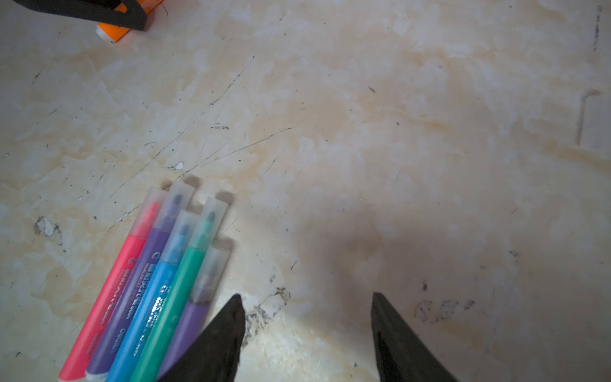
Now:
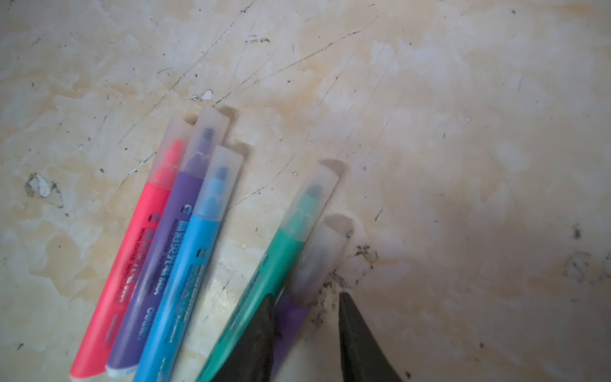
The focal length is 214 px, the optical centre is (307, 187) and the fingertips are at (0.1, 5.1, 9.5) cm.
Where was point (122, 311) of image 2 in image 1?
[102, 330]
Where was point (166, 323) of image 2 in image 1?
[132, 341]
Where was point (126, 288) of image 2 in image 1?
[107, 313]
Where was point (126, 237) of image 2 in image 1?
[110, 275]
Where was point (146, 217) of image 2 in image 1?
[127, 260]
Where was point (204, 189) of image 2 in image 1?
[170, 242]
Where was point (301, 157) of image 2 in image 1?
[243, 218]
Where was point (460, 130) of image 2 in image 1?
[354, 206]
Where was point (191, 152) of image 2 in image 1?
[163, 213]
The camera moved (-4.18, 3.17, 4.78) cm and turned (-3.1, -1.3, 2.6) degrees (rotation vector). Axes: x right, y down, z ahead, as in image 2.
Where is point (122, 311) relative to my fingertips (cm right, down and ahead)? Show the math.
In image 1: (102, 330)
Lens distortion: small
With the camera's turn undone = (102, 330) rotated by (3.1, 1.3, -2.6) degrees = (124, 320)
Parallax in y = 320 − 311 = 9 px, too small to triangulate
Depth ≈ 10.9 cm
Right of the camera ≈ -9.4 cm
Down from the camera ≈ 5.9 cm
From the fingertips = (right, down, depth) − fingertips = (-9.4, 5.9, 10.9) − (0.1, 5.1, 9.5) = (-9.5, 0.8, 1.4) cm
Between the fingers? no
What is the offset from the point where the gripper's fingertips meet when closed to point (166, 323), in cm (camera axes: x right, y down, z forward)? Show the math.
In image 1: (132, 341)
Lens distortion: small, but non-square pixels can throw off triangulation
Depth ≈ 10.3 cm
Right of the camera ≈ -6.8 cm
Down from the camera ≈ 6.1 cm
From the fingertips = (right, down, depth) − fingertips = (-6.8, 6.1, 10.3) − (0.1, 5.1, 9.5) = (-6.9, 1.0, 0.8) cm
Between the fingers? no
